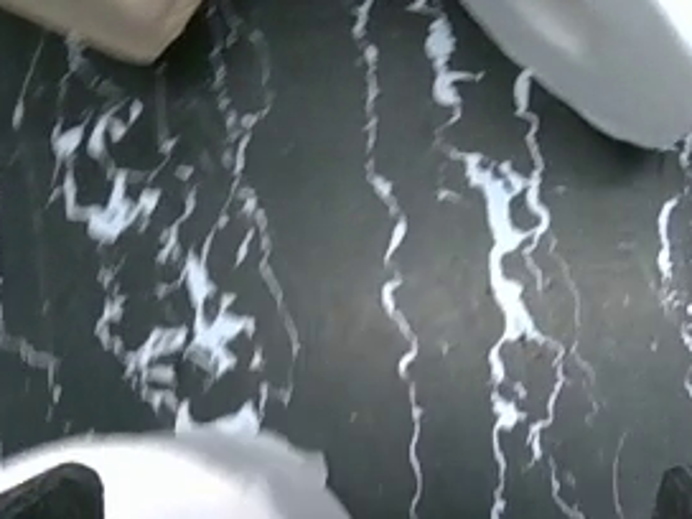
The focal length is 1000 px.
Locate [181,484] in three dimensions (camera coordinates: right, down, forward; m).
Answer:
(-0.037, 0.051, 0.224)

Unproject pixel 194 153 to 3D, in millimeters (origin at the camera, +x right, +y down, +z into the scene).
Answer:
(-49, -34, 343)

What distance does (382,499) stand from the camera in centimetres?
31.7

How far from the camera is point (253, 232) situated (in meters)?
0.336

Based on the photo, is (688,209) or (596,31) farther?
(688,209)

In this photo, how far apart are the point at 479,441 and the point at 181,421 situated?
9.7 centimetres

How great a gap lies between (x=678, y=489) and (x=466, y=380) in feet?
0.616

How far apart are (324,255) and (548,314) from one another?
0.248 feet

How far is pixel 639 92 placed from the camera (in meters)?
0.278

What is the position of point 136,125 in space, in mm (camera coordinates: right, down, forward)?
(-69, -43, 346)

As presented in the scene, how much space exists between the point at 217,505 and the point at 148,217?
0.464 feet

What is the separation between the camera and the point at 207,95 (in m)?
0.345

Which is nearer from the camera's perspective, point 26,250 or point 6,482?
point 6,482

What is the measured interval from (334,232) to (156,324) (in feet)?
0.216

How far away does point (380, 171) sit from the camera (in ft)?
1.098

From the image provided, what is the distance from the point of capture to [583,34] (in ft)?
0.930

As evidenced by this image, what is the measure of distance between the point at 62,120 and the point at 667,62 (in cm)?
20.1

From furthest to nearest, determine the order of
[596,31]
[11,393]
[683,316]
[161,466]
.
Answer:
[11,393]
[683,316]
[596,31]
[161,466]

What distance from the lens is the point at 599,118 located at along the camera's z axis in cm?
31.9

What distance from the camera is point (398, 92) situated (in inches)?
13.32

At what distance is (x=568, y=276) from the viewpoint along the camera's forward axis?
1.057 feet

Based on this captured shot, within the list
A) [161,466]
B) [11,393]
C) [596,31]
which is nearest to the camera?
[161,466]

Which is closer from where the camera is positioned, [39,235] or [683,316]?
[683,316]
